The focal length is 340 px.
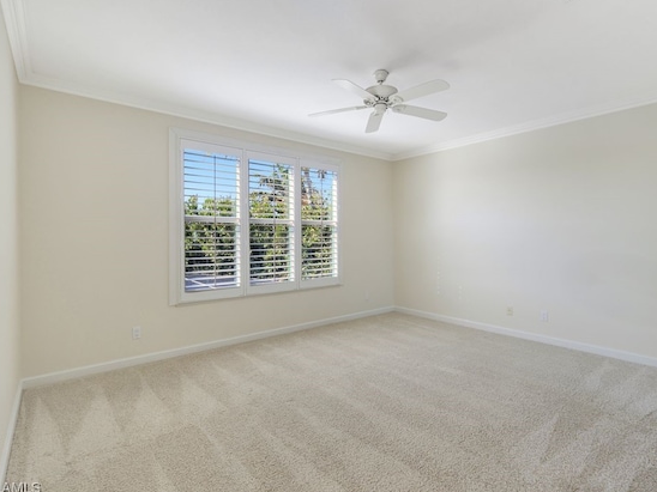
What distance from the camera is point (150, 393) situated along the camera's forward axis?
2903 mm

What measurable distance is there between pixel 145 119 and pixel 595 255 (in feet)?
16.4

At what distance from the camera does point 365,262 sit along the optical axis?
5561 millimetres

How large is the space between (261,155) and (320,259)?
5.42ft

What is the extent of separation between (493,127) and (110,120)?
431cm

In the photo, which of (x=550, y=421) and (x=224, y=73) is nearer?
(x=550, y=421)

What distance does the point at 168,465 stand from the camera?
1.98m

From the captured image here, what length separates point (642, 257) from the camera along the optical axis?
3360 millimetres

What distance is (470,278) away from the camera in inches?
191

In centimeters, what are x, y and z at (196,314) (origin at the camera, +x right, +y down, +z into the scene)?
(-148, 77, 392)

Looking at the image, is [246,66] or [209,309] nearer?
[246,66]

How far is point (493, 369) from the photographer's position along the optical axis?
130 inches

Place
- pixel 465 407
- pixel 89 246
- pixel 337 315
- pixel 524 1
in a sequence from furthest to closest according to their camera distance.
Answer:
pixel 337 315
pixel 89 246
pixel 465 407
pixel 524 1

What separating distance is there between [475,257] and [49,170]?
16.0 ft

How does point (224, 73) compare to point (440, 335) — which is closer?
point (224, 73)

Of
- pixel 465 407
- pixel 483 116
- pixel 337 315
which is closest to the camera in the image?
pixel 465 407

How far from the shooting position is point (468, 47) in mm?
2486

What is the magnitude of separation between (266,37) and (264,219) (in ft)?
7.55

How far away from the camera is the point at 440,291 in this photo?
5220 mm

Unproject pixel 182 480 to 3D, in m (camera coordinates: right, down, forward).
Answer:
(-0.77, 1.25, 1.85)

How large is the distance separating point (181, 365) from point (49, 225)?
173 centimetres

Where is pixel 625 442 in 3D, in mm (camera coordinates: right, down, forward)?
(1858, 1229, 2073)

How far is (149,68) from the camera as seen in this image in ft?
9.57
